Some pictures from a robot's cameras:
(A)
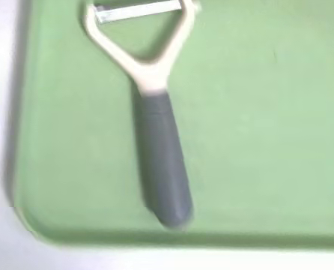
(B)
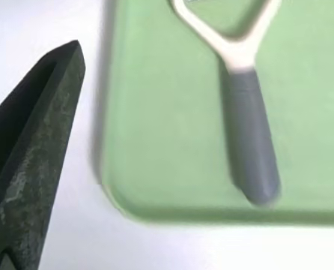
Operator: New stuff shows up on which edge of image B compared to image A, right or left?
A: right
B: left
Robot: B
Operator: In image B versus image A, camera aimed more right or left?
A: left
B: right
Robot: A
